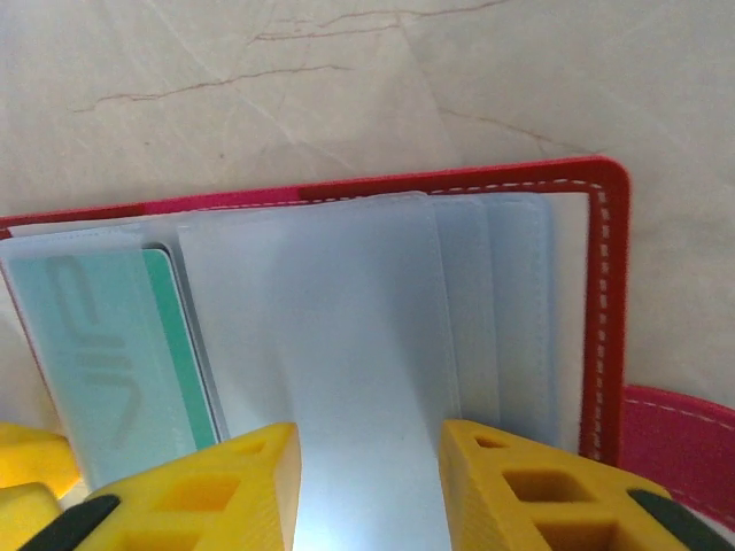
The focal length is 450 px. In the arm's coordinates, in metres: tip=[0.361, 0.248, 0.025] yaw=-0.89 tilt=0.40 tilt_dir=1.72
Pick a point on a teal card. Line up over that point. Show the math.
Teal card: pixel (103, 312)
Spot straight below the gripper: (373, 439)
Gap right in the picture: about -0.069 m
Gap up in the picture: about 0.021 m
Picture right, in the arm's axes = (cos(yaw), sin(yaw)) = (cos(-0.89), sin(-0.89)) = (0.629, -0.777)
Picture up, in the arm's axes = (-sin(yaw), cos(yaw)) = (0.777, 0.629)
Move = gap right * picture right + gap up * picture up = -0.069 * (0.629, -0.777) + 0.021 * (0.777, 0.629) = (-0.027, 0.067) m
Target = tip + move = (0.361, 0.248) + (-0.027, 0.067) = (0.334, 0.315) m
Length of the move = sqrt((-0.027)^2 + 0.067^2) = 0.072 m
Lined up before the move (within 0.02 m)? 0.072 >= 0.02, so no
